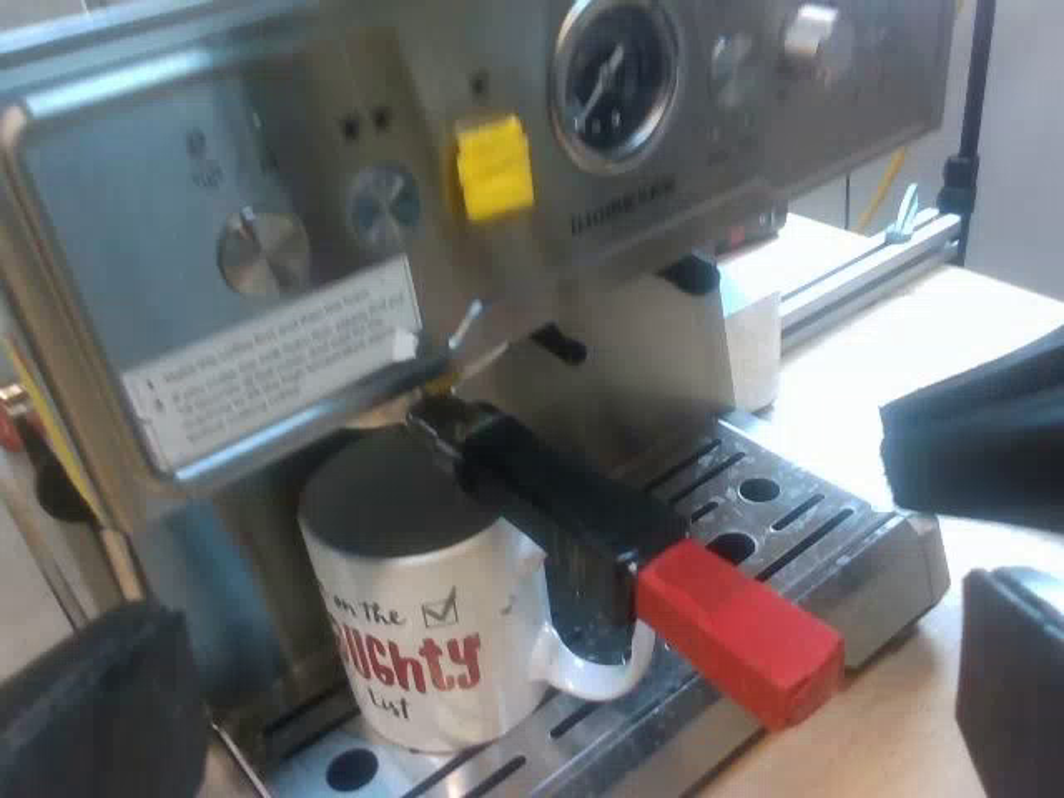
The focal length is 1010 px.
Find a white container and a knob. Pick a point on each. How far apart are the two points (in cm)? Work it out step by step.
White container: at (752, 341), depth ≈ 59.0 cm
Knob: at (263, 251), depth ≈ 21.4 cm
Gap in the image plane ≈ 18.1 cm
Depth gap = 59.0 - 21.4 = 37.6 cm
Total distance = √(gap in the image plane² + depth gap²) = √(18.1² + 37.6²) = 41.7 cm
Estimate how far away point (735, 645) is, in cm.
21.8
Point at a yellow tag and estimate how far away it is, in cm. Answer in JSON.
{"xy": [494, 167], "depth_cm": 23.9}
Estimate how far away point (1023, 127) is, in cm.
118.0
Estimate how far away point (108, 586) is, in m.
0.347
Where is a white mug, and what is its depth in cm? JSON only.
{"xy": [423, 640], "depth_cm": 33.6}
